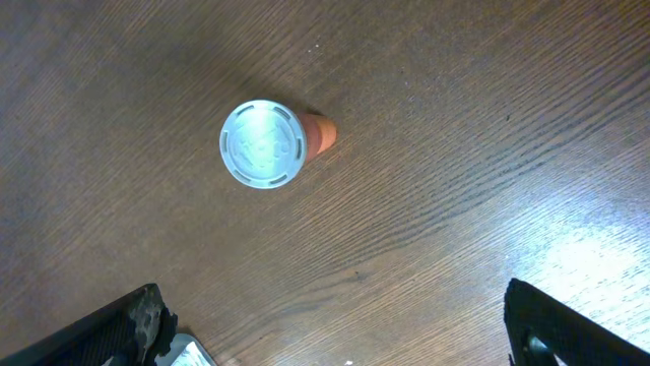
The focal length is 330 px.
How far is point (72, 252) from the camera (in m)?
0.319
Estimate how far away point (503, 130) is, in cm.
24.0
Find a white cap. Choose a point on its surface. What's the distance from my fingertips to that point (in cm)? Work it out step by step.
Where the fingertips would meet: pixel (321, 303), depth ≈ 9.5 cm
White cap: pixel (262, 140), depth ≈ 12.7 cm
Forward = object depth - fingertip depth = 12.7 - 9.5 = 3.2 cm
Right of the fingertips ≈ -2.3 cm
Down from the fingertips ≈ -5.1 cm
Straight-line distance = sqrt(forward^2 + right^2 + down^2) = sqrt(3.2^2 + (-2.3)^2 + (-5.1)^2) = 6.4 cm
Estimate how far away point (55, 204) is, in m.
0.312
